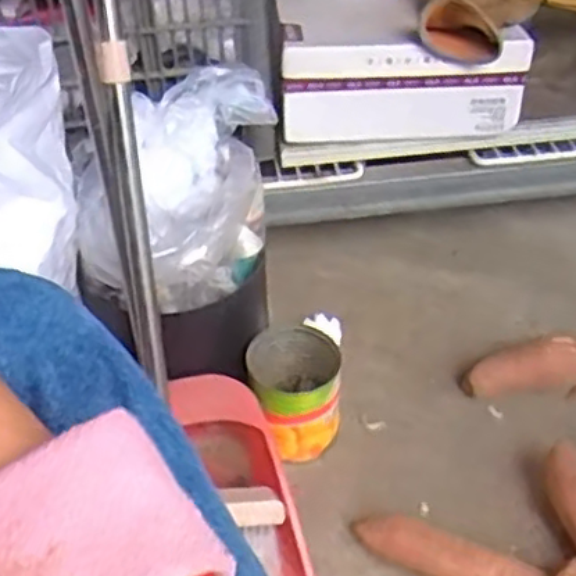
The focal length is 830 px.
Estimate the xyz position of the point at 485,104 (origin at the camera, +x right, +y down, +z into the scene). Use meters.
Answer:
(0.247, -0.230, 1.040)

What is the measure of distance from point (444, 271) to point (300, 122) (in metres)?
0.302

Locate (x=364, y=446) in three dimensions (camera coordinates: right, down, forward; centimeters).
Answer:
(8.6, 17.9, 96.5)

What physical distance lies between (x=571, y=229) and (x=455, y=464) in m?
0.457

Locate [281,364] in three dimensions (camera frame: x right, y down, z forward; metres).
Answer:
(-0.008, 0.088, 0.973)

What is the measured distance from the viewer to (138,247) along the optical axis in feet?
2.297

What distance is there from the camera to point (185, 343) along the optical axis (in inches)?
34.70

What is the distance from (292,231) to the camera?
121.0cm

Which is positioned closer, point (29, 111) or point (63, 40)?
point (29, 111)

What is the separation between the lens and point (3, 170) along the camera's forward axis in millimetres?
746

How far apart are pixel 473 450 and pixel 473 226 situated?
15.02 inches

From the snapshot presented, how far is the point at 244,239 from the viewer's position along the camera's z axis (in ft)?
2.928

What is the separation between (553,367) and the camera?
971mm

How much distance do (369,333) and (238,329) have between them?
9.58 inches

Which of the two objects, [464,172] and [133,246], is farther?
[464,172]

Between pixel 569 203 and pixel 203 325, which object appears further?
pixel 569 203

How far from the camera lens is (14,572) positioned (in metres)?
0.277

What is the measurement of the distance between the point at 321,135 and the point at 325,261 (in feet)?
0.652

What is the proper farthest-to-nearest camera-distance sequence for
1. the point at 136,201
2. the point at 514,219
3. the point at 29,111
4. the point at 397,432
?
1. the point at 514,219
2. the point at 397,432
3. the point at 29,111
4. the point at 136,201

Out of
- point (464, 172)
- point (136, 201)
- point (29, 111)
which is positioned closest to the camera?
point (136, 201)

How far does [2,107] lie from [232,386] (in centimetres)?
37.1

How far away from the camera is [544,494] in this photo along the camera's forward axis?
86.6cm

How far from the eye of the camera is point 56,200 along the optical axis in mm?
805
